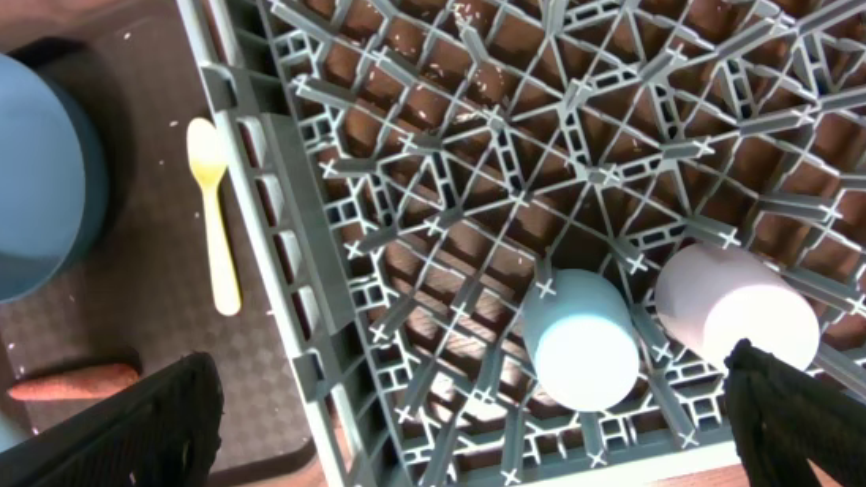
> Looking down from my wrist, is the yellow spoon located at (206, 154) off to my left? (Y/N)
Y
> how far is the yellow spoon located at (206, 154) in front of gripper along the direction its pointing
12.5 inches
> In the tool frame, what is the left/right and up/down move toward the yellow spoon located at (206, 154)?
8.2 inches left and 2.4 inches down
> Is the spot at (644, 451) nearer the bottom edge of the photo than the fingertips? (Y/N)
Y
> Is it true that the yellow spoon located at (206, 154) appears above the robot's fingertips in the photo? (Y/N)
Y
